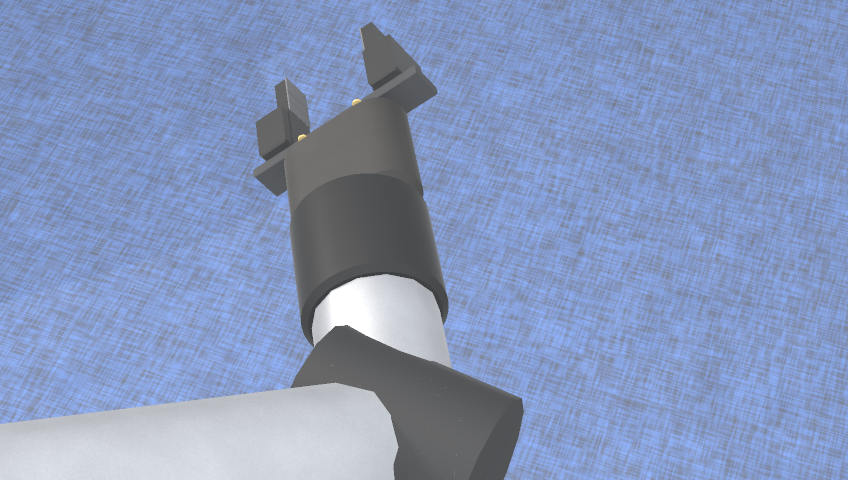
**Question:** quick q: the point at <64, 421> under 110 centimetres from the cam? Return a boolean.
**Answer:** True

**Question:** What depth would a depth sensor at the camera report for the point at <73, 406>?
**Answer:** ~203.4 centimetres.

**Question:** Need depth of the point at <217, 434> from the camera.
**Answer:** ~55.3 centimetres.

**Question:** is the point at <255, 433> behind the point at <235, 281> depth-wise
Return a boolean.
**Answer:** False

